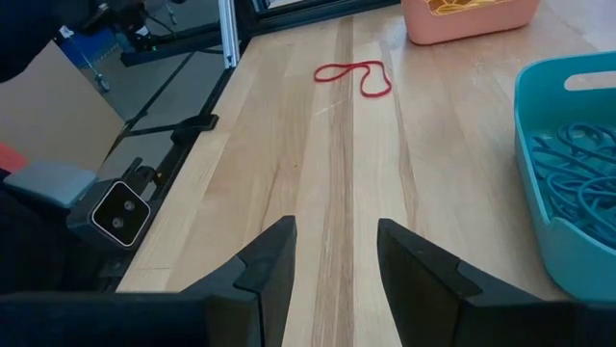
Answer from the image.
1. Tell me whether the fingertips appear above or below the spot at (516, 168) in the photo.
The fingertips appear below the spot at (516, 168) in the photo.
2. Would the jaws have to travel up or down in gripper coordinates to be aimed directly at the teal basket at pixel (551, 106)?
You'd move up.
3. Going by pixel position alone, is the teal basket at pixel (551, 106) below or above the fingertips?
In the camera image, the teal basket at pixel (551, 106) is above the fingertips.
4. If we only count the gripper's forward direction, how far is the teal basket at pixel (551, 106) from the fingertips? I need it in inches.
Something like 4.9 in.
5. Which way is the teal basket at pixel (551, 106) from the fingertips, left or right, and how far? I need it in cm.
Best guess: 15.9 cm to the right.
